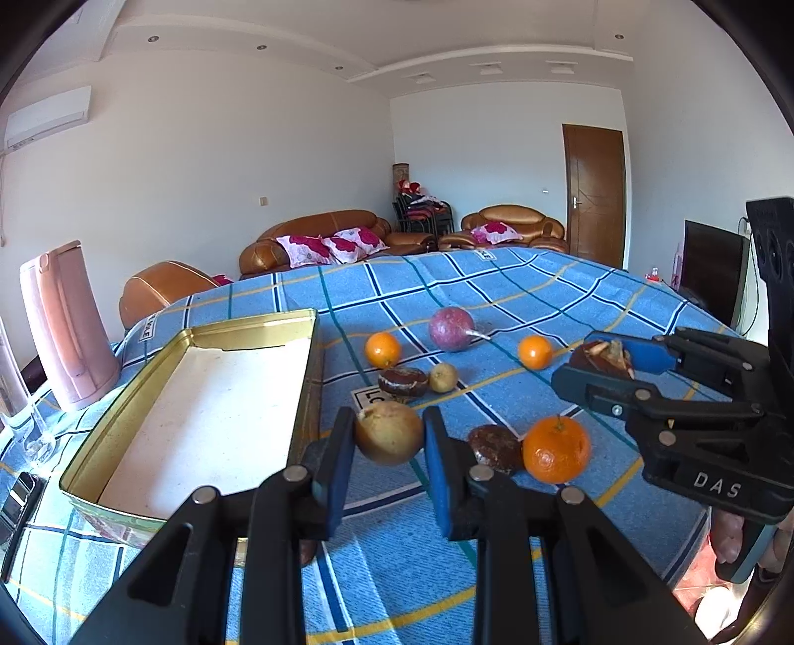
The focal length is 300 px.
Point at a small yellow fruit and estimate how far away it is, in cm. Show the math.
Location: (442, 376)
Opposite edges: (443, 362), (443, 393)
Size in the image = 393 − 362 = 31 px
Actual size ≈ 2.7 cm
Depth = focal length × actual size ÷ size in the image = 300 × 2.7 ÷ 31 = 26.1 cm
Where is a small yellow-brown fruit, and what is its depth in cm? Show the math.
Location: (388, 433)
Opposite edges: (356, 432), (423, 432)
Size in the image = 423 − 356 = 67 px
Actual size ≈ 2.4 cm
Depth = focal length × actual size ÷ size in the image = 300 × 2.4 ÷ 67 = 10.7 cm
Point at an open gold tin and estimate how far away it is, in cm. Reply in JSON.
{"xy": [198, 397], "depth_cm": 27.3}
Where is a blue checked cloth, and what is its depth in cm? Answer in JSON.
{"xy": [546, 297], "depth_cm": 43.7}
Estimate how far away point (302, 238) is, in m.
2.449
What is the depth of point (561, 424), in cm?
16.4
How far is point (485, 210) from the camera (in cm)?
355.1
